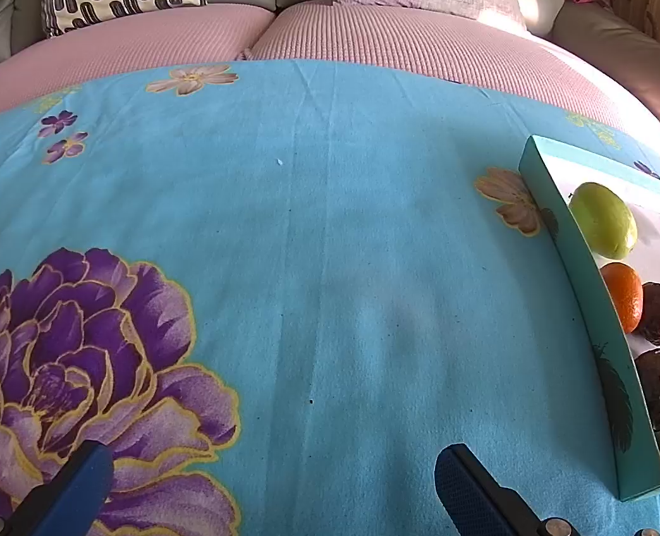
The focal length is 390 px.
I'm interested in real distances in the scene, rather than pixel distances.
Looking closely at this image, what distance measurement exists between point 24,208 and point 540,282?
324mm

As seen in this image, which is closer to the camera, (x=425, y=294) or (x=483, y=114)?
(x=425, y=294)

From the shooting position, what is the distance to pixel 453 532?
0.352 feet

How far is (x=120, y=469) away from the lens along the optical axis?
111mm

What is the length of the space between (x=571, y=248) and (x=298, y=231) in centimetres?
15.3

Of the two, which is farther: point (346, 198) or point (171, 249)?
point (346, 198)

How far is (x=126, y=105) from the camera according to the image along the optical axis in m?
0.298

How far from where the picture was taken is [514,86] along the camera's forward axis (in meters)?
0.419

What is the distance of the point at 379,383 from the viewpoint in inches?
5.68

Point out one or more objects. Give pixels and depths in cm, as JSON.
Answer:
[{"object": "flowered blue cloth", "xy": [328, 239], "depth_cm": 19.5}]

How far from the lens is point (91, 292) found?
16.1 centimetres

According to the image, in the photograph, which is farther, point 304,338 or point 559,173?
point 559,173

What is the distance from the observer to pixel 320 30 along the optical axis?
0.487 meters

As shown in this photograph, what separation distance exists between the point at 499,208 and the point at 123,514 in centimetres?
25.4

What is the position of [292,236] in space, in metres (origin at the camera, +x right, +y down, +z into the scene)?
(-0.019, -0.016, 0.194)

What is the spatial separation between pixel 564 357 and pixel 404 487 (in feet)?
0.338

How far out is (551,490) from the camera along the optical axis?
0.118m

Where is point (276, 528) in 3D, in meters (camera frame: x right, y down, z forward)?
(-0.015, 0.085, 0.105)
